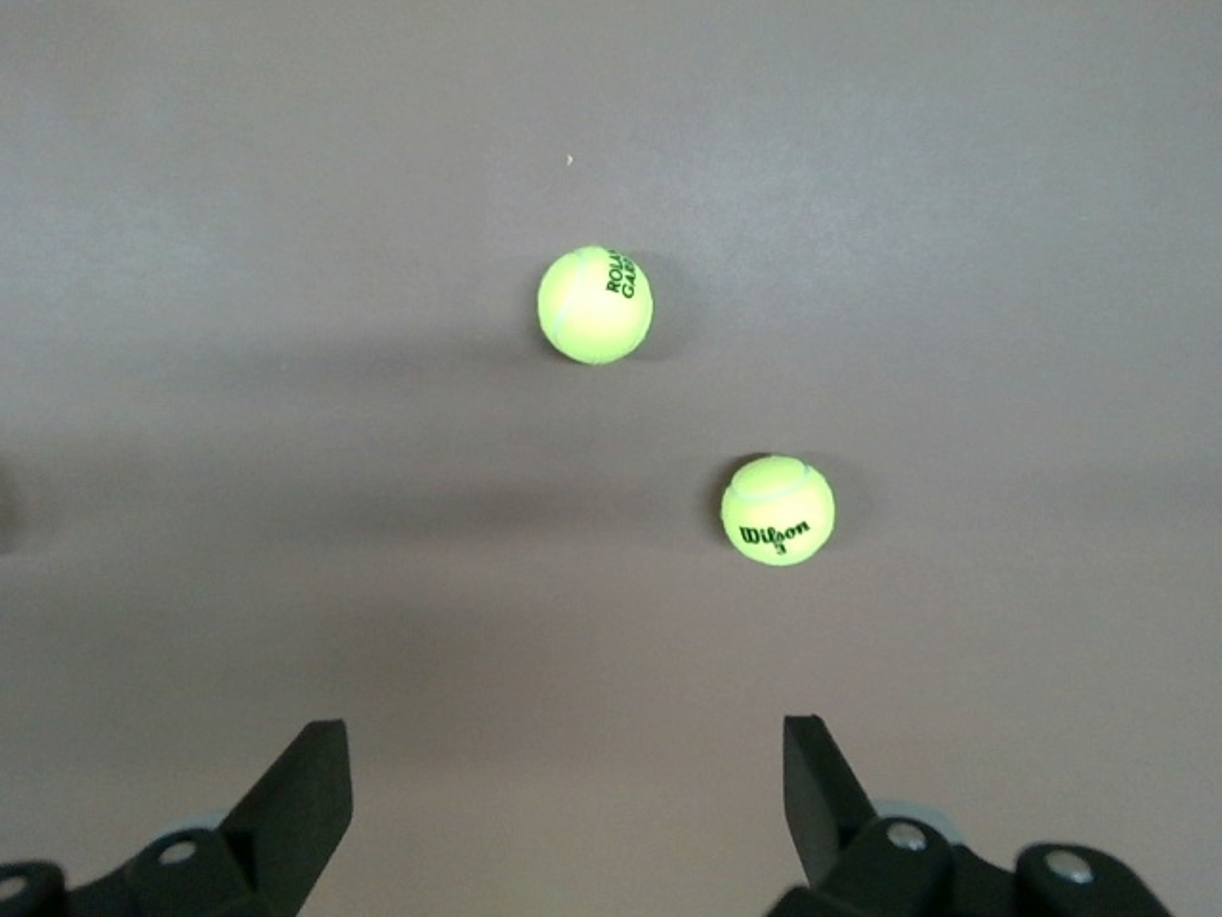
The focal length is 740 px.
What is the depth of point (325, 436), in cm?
49.5
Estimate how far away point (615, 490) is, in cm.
49.5
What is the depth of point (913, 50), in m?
0.423
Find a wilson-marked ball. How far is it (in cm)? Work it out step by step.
Pixel: (778, 509)
Edges: (720, 511), (835, 511)
Size in the image = 835 - 720 = 115 px
Real size ≈ 6.8 cm
Distance = focal length × real size / size in the image = 740 × 6.8 / 115 = 43.8 cm
